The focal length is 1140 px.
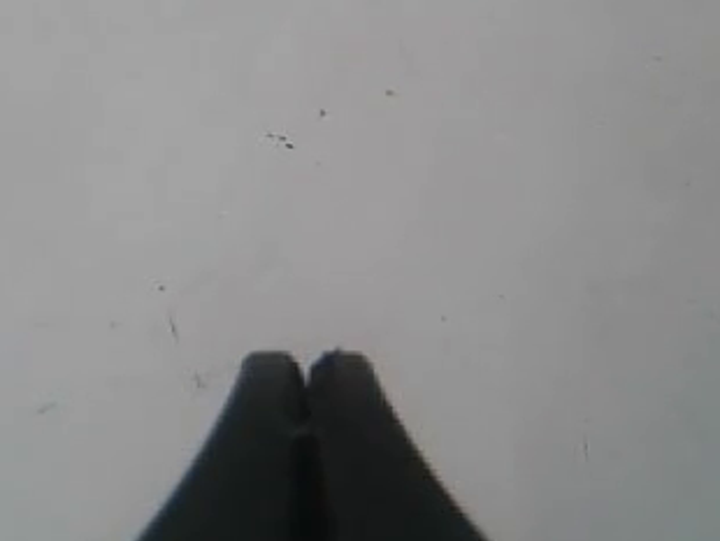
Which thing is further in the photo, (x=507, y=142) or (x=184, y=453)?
(x=507, y=142)

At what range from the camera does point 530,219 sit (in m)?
0.30

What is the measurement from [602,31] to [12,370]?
7.94 inches

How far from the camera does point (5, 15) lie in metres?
0.34

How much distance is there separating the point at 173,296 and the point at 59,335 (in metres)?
0.03

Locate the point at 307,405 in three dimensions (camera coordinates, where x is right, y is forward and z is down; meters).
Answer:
(-0.005, 0.104, 0.012)

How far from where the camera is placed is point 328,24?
13.71 inches

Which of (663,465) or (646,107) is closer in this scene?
(663,465)

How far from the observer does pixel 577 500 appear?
0.26 m

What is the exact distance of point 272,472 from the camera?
93mm

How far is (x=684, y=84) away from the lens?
338 mm

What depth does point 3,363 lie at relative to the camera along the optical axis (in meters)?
0.27

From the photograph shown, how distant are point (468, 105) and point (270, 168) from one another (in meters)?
0.06

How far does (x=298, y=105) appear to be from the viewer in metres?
0.33

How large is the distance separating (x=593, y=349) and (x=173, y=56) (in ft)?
0.49

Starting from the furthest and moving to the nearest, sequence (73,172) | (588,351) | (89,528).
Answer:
(73,172) → (588,351) → (89,528)

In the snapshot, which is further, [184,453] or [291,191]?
[291,191]

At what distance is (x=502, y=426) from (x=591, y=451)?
0.064 feet

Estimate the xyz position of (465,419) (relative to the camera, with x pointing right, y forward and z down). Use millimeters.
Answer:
(23, 265, 33)

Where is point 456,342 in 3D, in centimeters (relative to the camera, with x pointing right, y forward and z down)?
(2.3, 27.7, 1.7)

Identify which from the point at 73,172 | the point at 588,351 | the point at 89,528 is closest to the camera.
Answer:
the point at 89,528

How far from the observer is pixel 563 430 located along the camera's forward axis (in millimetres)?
264

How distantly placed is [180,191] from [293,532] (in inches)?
8.77
